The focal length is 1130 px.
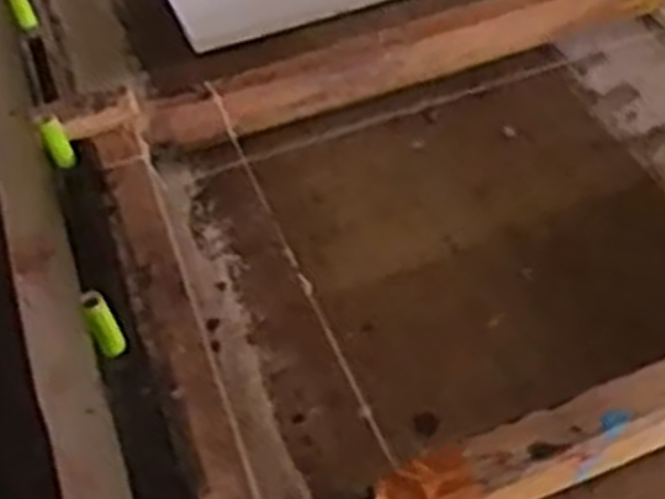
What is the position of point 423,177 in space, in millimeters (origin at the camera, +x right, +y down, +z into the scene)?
(64, -50, 794)

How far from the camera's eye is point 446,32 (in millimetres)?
843

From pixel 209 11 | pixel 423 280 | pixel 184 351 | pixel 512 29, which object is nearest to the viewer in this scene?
pixel 184 351

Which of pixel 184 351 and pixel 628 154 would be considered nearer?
pixel 184 351

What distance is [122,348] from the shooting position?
2.186ft

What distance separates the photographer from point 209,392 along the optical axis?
2.077 feet

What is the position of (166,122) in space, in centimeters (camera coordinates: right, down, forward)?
(-11.2, -8.8, 82.0)

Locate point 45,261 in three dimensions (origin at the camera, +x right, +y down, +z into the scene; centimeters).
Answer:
(-18.8, 0.8, 80.3)

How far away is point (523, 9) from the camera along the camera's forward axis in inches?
33.46

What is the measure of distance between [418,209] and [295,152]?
0.357 feet

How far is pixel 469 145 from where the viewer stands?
80.7 centimetres

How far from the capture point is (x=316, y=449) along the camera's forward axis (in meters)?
0.651

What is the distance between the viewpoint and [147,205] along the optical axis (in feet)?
2.460

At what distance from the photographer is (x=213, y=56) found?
0.944 metres

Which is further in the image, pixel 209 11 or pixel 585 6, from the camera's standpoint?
pixel 209 11

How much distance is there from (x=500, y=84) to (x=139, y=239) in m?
0.292

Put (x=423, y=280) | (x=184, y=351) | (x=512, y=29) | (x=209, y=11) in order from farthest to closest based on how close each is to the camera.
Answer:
(x=209, y=11) → (x=512, y=29) → (x=423, y=280) → (x=184, y=351)

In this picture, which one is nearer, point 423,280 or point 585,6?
point 423,280

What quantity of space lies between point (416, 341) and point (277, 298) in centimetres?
9.8

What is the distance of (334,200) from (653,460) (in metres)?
0.296

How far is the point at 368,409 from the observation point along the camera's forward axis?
2.172 ft

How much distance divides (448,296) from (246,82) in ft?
0.754

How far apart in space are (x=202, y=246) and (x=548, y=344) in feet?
0.819
